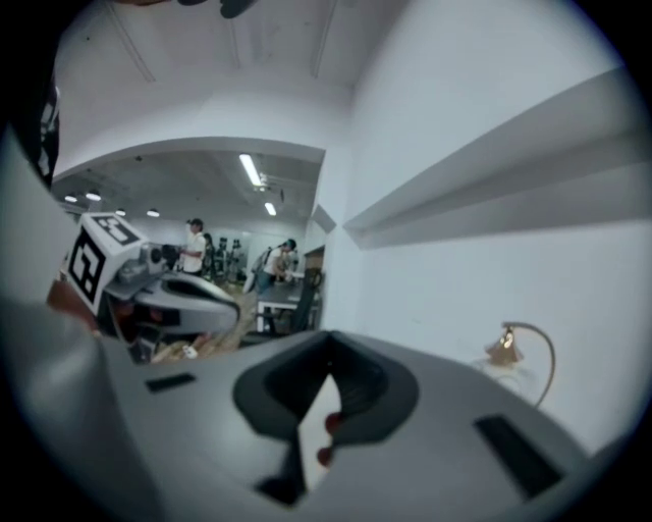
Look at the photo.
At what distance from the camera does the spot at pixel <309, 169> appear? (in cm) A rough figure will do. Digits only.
326
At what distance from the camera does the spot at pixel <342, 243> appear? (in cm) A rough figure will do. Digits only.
107
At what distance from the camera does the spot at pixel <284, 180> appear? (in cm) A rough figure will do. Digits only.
325
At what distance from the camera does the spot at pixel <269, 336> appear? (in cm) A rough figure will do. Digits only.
106
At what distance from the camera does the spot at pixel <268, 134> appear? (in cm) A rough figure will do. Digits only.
102
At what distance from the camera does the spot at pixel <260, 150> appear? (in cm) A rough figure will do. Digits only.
117
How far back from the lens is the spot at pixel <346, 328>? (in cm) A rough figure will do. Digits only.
106
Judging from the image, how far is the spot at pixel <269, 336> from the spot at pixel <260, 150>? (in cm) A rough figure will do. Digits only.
163
